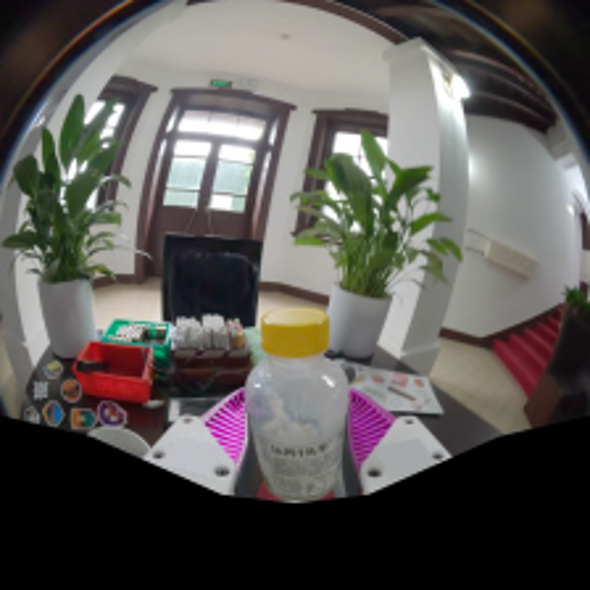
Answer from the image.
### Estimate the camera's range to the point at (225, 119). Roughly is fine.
Roughly 2.64 m from the viewpoint.

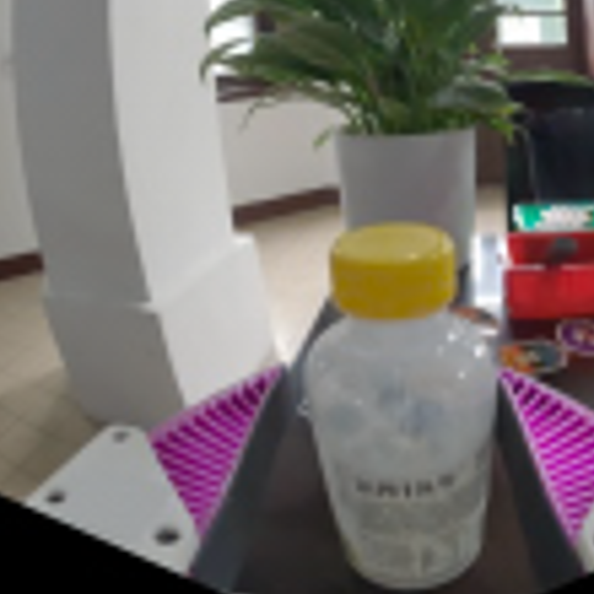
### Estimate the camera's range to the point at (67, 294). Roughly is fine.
Roughly 1.29 m from the viewpoint.

